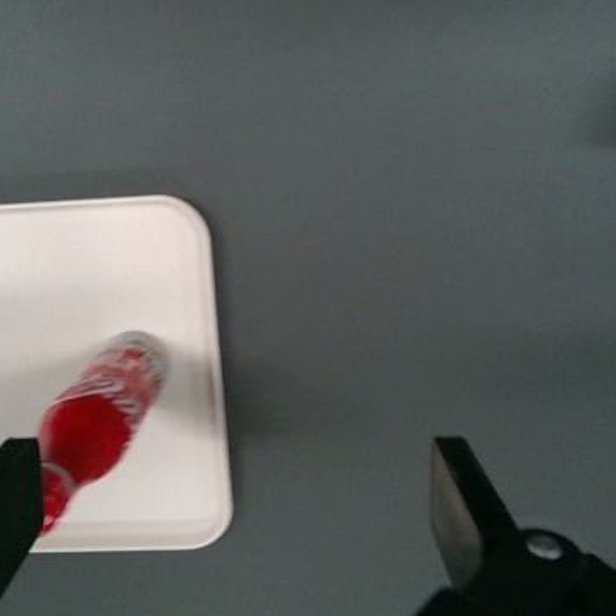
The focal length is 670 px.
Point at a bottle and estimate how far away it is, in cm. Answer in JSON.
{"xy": [88, 427], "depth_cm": 35.3}
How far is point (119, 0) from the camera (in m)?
0.448
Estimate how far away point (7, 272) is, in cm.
47.6
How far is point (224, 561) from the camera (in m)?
0.504
